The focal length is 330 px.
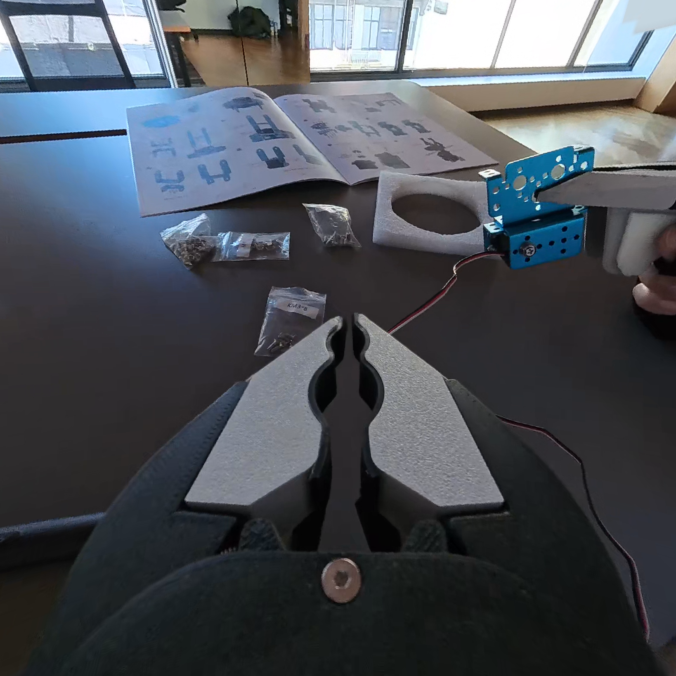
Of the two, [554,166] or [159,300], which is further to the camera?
[159,300]

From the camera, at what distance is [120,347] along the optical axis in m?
0.212

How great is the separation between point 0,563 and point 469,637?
7.00 inches

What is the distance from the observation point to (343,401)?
19.1cm

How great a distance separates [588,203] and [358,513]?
0.212 m

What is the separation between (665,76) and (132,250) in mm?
6677

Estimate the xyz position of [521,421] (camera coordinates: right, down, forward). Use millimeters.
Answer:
(107, 49, 187)

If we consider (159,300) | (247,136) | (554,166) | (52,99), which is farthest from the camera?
(52,99)

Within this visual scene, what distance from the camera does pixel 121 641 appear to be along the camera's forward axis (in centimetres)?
4.4

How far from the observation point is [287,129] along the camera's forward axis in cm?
42.4

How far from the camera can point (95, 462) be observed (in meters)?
0.165

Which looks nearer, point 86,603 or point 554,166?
point 86,603

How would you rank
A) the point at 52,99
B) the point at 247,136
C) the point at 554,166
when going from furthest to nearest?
the point at 52,99
the point at 247,136
the point at 554,166

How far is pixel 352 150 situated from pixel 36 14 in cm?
225.5

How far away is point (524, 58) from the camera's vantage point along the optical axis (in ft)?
12.716

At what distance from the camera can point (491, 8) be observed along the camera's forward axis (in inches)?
132.78

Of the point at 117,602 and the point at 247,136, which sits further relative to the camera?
the point at 247,136

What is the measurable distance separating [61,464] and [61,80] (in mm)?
2423

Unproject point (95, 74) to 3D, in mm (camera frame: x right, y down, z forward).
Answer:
(-1238, -1349, 1815)

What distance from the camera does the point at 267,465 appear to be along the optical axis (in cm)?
7.2

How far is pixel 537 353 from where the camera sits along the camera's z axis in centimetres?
22.0

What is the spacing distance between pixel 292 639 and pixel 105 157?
0.476 metres

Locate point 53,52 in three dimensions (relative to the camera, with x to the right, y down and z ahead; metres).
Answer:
(-1.380, -1.383, 1.731)
